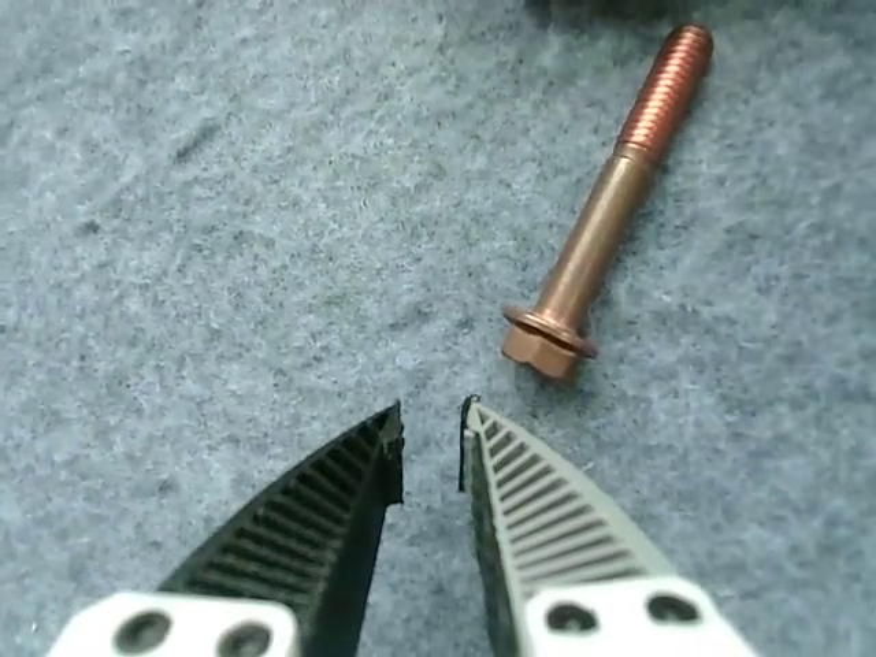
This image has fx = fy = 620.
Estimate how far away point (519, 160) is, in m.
0.136
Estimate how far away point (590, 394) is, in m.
0.130
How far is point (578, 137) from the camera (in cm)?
13.2
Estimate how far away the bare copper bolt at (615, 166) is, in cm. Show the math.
Physical size ≈ 7.2 cm
Opposite edges: (535, 368), (668, 36)
Apparent size = √((668 - 535)² + (368 - 36)²) = 358 px
Depth = focal length × physical size / apparent size = 620 × 7.2 / 358 = 12.5 cm
